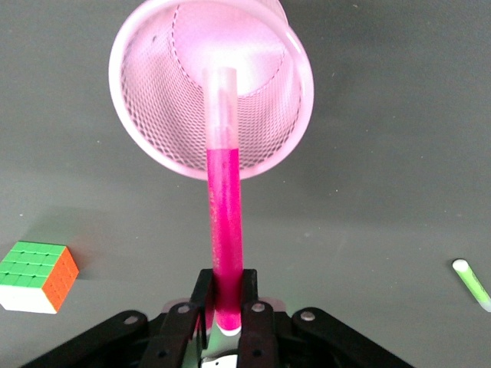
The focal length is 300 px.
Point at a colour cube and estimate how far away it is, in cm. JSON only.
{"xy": [37, 275], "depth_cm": 33.6}
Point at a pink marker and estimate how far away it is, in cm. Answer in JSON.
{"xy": [226, 229], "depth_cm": 14.3}
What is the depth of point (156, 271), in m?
0.398
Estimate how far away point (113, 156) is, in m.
0.275
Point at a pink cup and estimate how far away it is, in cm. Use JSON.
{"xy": [146, 146], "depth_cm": 14.9}
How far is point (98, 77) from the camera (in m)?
0.226
